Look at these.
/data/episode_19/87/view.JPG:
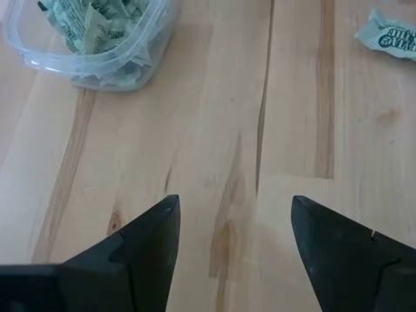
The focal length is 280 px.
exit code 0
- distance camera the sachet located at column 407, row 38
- approximately 182 millimeters
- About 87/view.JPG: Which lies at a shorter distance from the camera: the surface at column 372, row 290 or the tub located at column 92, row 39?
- the surface at column 372, row 290
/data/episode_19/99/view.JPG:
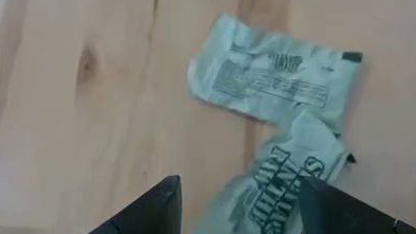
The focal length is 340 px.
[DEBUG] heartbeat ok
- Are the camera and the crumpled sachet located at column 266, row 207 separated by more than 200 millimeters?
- no
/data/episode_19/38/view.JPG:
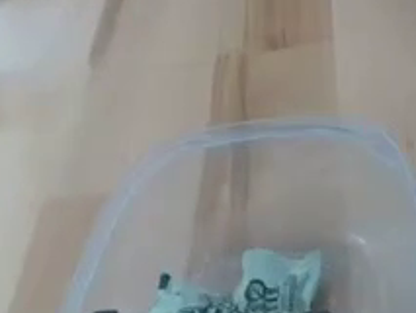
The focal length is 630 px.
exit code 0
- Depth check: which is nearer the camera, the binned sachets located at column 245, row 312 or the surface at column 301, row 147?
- the binned sachets located at column 245, row 312
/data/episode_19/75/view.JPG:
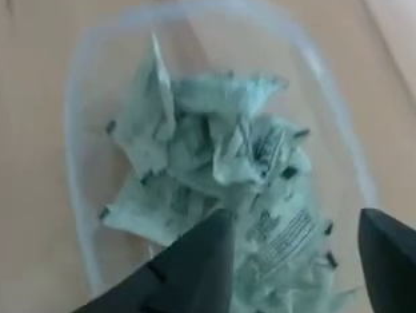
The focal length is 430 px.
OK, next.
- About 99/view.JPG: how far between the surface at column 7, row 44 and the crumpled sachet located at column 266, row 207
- approximately 135 millimeters
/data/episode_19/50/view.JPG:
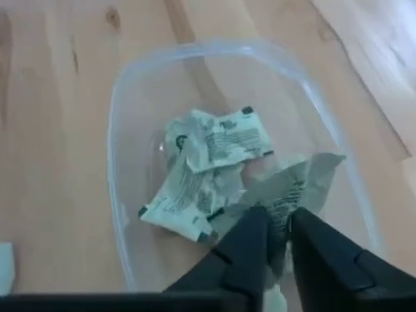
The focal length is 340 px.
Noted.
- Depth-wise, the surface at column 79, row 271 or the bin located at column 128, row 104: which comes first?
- the surface at column 79, row 271
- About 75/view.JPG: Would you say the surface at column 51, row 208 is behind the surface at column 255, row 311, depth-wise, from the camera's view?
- yes
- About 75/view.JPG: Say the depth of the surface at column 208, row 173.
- approximately 163 millimeters
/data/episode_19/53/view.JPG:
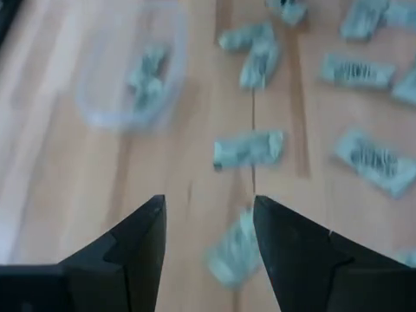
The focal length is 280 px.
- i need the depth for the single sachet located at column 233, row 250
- approximately 217 millimeters
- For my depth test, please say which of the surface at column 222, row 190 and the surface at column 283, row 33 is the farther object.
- the surface at column 283, row 33
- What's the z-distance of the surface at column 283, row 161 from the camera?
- approximately 241 millimeters
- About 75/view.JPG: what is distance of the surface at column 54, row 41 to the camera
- approximately 206 millimeters
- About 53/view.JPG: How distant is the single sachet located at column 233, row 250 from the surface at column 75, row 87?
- approximately 260 millimeters
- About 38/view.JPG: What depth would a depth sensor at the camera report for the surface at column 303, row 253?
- approximately 224 millimeters
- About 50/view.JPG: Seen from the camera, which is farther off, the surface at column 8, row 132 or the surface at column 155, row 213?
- the surface at column 8, row 132
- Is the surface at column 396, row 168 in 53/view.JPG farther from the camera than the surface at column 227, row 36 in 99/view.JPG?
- yes
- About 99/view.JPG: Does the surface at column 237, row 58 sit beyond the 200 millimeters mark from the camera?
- no
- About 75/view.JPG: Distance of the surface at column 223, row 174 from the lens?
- approximately 149 millimeters
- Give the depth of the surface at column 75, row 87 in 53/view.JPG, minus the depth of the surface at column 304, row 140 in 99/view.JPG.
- 209 millimeters
